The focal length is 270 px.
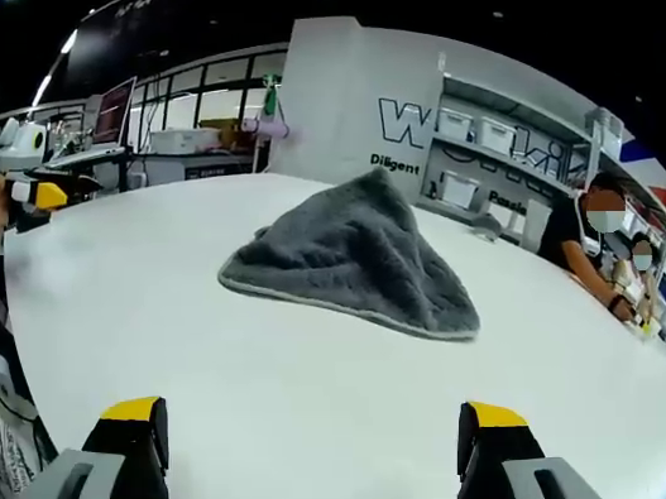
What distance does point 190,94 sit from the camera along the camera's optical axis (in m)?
3.596

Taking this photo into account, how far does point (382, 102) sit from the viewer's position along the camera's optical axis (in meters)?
2.385

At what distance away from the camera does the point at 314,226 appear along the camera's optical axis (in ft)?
1.115

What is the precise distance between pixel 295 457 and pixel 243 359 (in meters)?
0.083

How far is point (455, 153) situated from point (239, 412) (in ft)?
8.548

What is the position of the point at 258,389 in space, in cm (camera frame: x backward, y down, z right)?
(-14.8, 8.9, -4.7)

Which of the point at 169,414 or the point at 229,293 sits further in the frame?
the point at 229,293

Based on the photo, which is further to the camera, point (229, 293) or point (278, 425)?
point (229, 293)

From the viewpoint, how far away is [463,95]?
1914 mm

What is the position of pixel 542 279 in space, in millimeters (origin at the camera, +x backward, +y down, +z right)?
(-535, 61, 553)

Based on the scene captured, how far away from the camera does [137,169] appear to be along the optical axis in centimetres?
203.6

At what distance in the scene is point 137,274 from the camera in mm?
236

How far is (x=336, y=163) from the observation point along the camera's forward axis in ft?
8.716

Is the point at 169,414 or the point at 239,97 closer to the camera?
the point at 169,414

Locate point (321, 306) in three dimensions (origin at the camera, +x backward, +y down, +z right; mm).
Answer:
(-257, 56, -11)

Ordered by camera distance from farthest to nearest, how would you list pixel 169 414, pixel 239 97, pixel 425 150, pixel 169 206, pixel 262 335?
pixel 239 97 > pixel 425 150 > pixel 169 206 > pixel 262 335 > pixel 169 414

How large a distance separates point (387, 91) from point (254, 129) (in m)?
1.369

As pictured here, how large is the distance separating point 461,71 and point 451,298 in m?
2.593

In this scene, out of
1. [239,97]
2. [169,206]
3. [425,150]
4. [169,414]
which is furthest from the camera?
[239,97]

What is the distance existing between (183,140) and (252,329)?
2363 mm

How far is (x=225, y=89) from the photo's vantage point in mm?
3399

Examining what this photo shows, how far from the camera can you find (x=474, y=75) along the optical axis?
182.7cm
